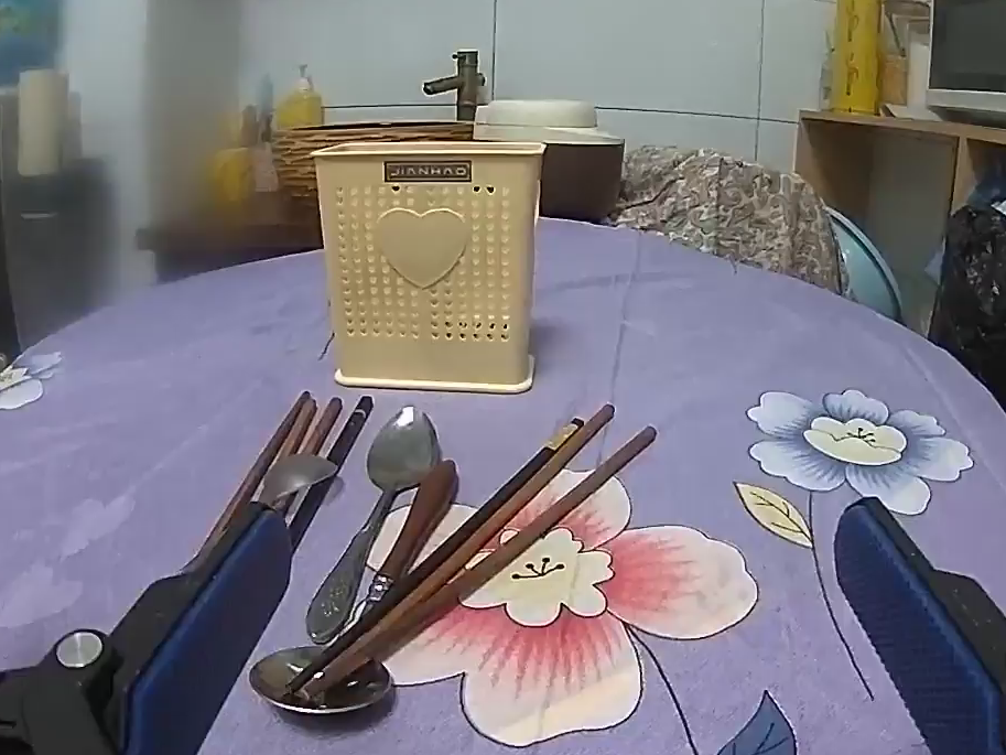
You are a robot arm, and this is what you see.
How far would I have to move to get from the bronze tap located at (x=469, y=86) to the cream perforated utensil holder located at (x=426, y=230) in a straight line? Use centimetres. 101.1 cm
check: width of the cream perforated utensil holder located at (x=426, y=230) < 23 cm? yes
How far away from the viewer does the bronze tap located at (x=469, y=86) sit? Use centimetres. 131.7 cm
